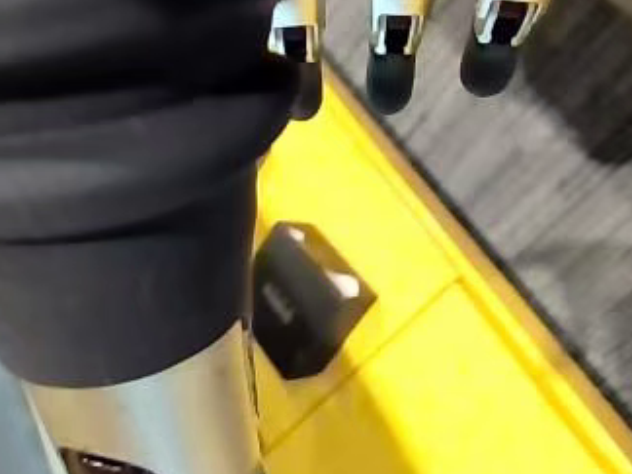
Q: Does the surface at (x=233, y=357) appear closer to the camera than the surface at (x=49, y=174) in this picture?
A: no
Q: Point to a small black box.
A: (x=309, y=297)
